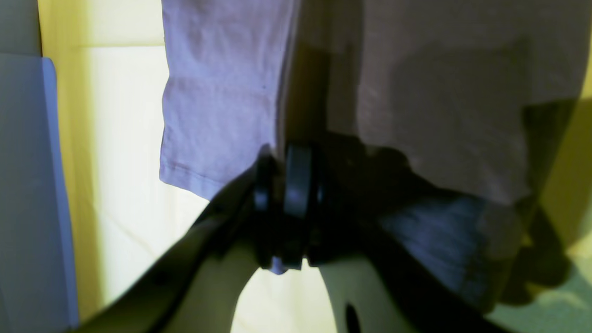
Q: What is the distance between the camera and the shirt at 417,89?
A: About 12.6 cm.
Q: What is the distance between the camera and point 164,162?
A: About 29.0 cm.
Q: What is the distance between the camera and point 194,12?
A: About 22.4 cm.
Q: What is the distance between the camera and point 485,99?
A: About 11.3 cm.
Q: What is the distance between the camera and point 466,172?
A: About 11.7 cm.
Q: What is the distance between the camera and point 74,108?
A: About 43.5 cm.
